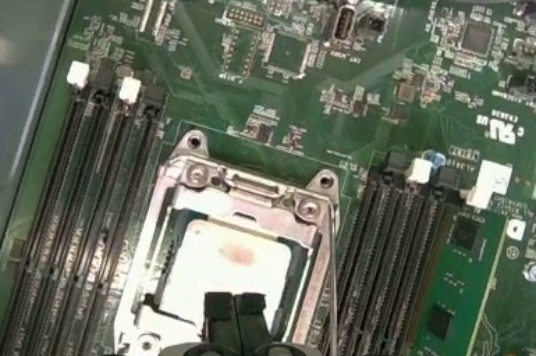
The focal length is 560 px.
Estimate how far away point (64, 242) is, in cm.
22.0
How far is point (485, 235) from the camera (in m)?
0.197
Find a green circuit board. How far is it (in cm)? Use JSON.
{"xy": [291, 102], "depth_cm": 22.6}
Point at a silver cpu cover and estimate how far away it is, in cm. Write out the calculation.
Position in the image: (226, 230)
Edges: (140, 237), (322, 290)
Size in the image = √((322 − 140)² + (290 − 237)²) = 190 px
Physical size ≈ 7.6 cm
Distance = focal length × physical size / size in the image = 560 × 7.6 / 190 = 22.4 cm
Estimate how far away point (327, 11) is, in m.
0.227
